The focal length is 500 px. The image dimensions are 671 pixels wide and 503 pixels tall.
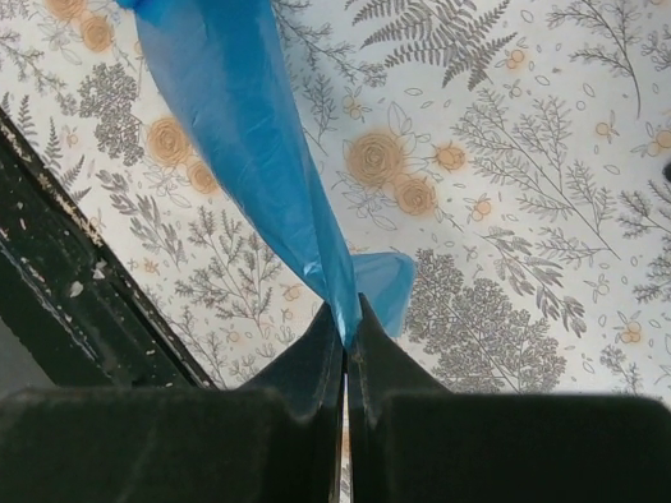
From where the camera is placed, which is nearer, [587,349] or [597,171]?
[597,171]

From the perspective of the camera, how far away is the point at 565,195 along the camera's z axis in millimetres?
356

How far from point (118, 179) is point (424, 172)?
0.260 metres

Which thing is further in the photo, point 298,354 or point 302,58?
point 302,58

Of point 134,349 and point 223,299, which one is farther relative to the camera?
point 134,349

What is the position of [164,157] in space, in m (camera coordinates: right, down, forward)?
(-0.142, -0.078, 0.419)

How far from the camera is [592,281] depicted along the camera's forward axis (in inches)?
14.31

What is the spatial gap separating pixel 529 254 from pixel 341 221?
145 mm

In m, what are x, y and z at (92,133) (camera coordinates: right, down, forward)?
(-0.206, -0.101, 0.429)

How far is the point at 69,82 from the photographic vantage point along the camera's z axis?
0.424 m

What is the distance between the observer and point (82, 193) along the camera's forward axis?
17.43 inches

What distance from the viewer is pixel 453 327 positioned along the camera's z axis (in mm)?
394

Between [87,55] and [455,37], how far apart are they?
299 millimetres

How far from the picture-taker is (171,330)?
45.5 cm

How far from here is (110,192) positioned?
17.20 inches

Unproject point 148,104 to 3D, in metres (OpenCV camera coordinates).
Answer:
(-0.153, -0.121, 0.413)

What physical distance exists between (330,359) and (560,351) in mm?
337

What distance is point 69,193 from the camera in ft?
1.462

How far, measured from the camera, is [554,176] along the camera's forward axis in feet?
1.164

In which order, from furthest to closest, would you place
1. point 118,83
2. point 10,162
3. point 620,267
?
point 10,162
point 118,83
point 620,267

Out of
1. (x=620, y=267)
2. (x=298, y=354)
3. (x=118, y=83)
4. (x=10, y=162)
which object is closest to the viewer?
(x=298, y=354)

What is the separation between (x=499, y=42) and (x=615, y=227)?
6.16 inches

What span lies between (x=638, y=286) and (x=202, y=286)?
0.344 meters
